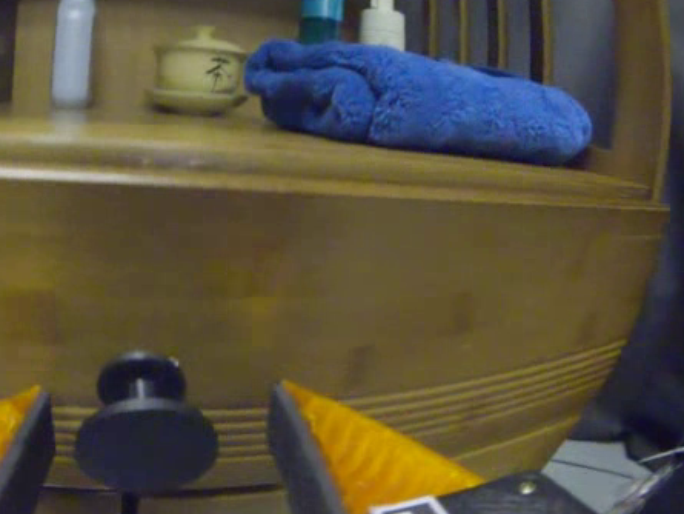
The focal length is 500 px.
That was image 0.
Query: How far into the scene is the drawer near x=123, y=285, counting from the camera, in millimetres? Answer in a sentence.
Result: The z-distance from the camera to the drawer near x=123, y=285 is 130 mm.
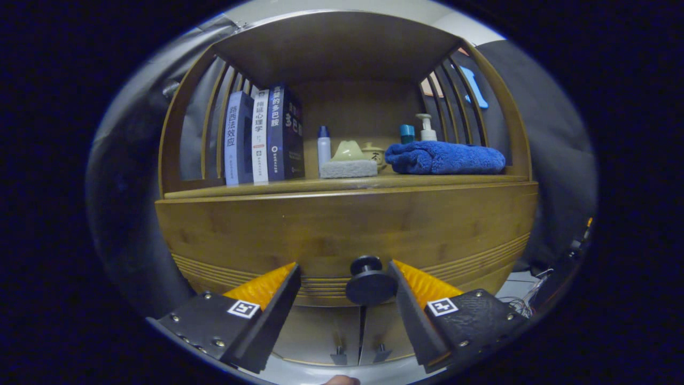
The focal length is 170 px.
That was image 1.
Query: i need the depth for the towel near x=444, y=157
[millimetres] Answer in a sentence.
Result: Along the camera's viewing axis, the towel near x=444, y=157 is 191 mm out.
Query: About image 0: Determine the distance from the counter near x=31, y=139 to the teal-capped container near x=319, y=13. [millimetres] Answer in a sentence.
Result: As the crow flies, the counter near x=31, y=139 to the teal-capped container near x=319, y=13 is 357 mm.
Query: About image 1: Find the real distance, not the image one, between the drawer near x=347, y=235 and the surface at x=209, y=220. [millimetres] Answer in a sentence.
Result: The estimated distance from the surface at x=209, y=220 to the drawer near x=347, y=235 is 134 mm.
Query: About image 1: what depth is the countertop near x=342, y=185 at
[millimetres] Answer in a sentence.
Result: The range from the camera to the countertop near x=342, y=185 is 141 mm.
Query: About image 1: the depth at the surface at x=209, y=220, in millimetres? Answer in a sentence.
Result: The surface at x=209, y=220 sits 131 mm from the camera.
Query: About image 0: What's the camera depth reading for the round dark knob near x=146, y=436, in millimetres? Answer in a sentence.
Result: From where the picture was taken, the round dark knob near x=146, y=436 is about 110 mm away.
